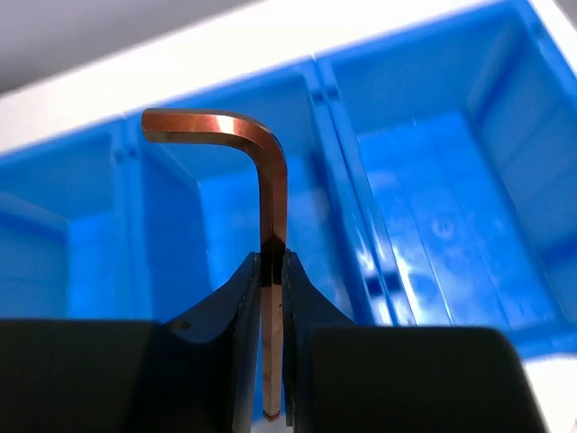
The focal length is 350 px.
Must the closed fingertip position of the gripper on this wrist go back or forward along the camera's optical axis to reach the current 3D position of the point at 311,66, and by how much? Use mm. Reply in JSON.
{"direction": "forward", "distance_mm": 107}

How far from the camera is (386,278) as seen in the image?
0.655ft

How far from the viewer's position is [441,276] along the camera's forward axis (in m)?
0.297

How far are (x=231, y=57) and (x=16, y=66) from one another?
0.313 meters

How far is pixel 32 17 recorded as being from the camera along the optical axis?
430 mm

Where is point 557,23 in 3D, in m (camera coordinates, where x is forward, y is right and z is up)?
(0.358, 0.275, 0.202)

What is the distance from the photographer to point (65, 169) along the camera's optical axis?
299 millimetres

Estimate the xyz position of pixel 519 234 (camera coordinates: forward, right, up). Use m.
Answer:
(0.296, 0.195, -0.010)

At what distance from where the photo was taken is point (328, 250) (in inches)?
12.61

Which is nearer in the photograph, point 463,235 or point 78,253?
point 463,235

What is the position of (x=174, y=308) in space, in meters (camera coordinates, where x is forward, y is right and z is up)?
(0.245, -0.080, -0.061)

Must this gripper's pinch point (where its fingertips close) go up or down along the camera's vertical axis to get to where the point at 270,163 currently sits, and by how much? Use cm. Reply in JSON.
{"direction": "up", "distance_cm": 3.7}

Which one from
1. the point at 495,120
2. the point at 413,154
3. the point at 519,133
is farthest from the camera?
the point at 413,154

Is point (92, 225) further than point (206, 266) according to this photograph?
Yes

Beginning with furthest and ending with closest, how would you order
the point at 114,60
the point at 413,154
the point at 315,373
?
the point at 114,60
the point at 413,154
the point at 315,373

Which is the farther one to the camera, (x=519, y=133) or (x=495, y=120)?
(x=495, y=120)

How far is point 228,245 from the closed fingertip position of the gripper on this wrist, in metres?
0.197

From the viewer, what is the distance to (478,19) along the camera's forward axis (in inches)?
9.75

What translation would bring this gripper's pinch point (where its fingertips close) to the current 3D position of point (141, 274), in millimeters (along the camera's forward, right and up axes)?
(78, -89, -17)

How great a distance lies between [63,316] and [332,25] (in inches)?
16.67

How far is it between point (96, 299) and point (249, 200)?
180 mm

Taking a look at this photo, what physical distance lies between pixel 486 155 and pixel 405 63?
121 mm

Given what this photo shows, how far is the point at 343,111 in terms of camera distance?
242 millimetres

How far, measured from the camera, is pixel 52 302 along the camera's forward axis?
0.332 meters

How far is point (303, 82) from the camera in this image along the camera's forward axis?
261 mm

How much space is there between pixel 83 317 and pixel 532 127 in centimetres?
42.6

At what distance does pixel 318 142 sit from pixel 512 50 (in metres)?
0.159
